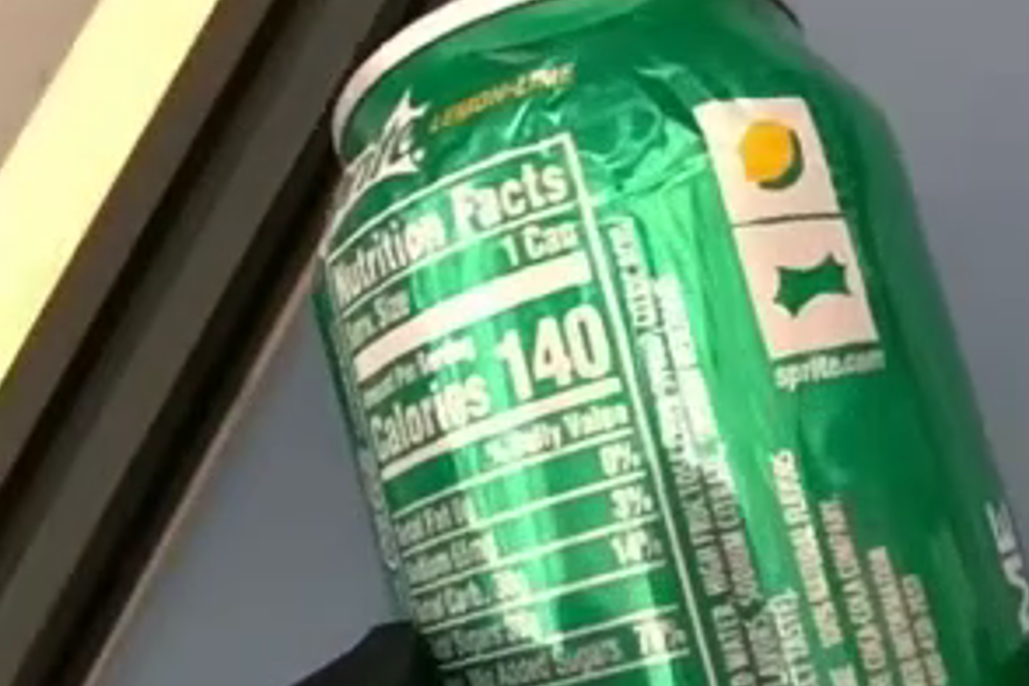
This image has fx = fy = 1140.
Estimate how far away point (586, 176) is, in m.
0.095
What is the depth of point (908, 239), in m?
0.104
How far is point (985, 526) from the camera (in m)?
0.101
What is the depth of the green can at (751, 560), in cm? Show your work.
Physical size ≈ 5.3 cm
Endpoints: (427, 643), (1001, 498)
Size in pixels = √((1001 − 427)² + (643 − 498)²) = 592 px
Distance from the camera = focal length × physical size ÷ size in pixels = 1140 × 5.3 ÷ 592 = 10.2 cm
